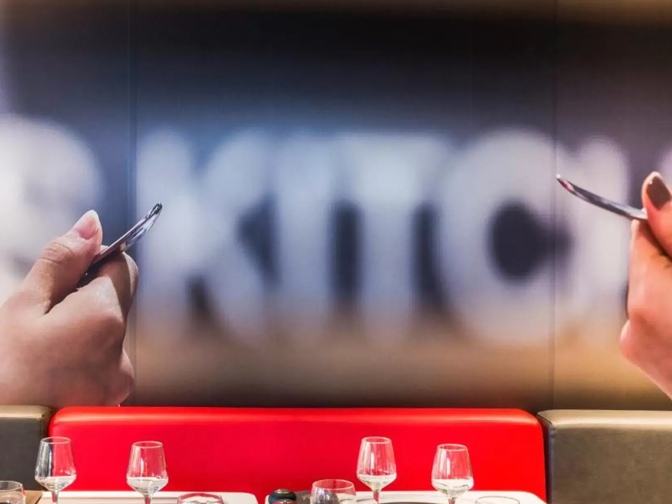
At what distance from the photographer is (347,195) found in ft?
9.77

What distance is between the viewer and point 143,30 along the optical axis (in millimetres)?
2951

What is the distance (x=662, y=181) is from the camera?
3.02 meters

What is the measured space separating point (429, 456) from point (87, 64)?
5.06 ft

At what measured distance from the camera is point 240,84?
117 inches

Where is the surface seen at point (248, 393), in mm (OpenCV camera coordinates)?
(-267, 431, 2999)

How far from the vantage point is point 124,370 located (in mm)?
2983

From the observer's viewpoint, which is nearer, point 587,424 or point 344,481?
point 344,481

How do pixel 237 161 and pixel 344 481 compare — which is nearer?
pixel 344 481

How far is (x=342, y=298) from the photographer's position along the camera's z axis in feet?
9.81

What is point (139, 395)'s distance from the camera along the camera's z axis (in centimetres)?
300

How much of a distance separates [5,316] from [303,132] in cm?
105

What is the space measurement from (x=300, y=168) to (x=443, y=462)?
3.83ft

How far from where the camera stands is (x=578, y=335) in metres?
3.02

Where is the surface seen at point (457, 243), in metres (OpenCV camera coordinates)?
(0.37, -0.03, 2.98)

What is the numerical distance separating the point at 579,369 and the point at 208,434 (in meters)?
1.15

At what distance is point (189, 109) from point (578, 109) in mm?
1202

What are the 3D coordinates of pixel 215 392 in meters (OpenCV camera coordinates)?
(-0.37, 0.43, 2.99)

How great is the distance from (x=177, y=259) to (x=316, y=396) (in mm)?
592

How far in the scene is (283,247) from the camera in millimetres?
2975
